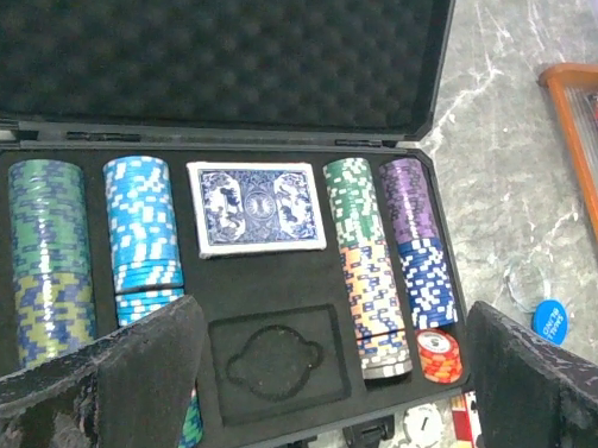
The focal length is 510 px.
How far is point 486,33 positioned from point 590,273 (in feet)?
1.02

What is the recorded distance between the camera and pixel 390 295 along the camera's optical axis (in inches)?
14.47

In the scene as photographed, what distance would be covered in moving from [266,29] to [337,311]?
21.0 centimetres

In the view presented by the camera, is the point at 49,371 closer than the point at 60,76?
Yes

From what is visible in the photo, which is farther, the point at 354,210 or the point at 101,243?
the point at 354,210

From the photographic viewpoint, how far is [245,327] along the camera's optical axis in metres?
0.35

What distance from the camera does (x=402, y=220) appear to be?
403 millimetres

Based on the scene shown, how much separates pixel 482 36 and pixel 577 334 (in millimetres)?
364

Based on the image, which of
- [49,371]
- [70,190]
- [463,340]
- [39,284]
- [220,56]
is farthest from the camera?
[463,340]

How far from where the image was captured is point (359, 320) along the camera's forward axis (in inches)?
14.38

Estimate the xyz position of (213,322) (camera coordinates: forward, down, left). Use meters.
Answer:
(0.335, 0.064, 0.054)

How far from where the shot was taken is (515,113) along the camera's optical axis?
58.6 cm

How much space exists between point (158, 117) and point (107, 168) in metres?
0.06

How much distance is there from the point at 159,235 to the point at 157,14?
0.478ft

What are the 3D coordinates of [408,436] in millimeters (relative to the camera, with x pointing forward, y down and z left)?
(412, 178, -91)

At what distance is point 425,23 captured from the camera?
1.390 ft

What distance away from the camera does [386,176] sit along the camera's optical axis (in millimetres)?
415

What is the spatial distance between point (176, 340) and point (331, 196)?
10.80 inches

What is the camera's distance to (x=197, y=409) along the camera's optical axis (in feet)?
1.03

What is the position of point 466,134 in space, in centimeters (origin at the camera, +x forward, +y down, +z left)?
(54.5, -9.7, -18.2)

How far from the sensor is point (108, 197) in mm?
331

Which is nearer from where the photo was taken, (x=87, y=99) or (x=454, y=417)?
(x=87, y=99)

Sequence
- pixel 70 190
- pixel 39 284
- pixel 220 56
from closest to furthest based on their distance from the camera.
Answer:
pixel 39 284
pixel 70 190
pixel 220 56
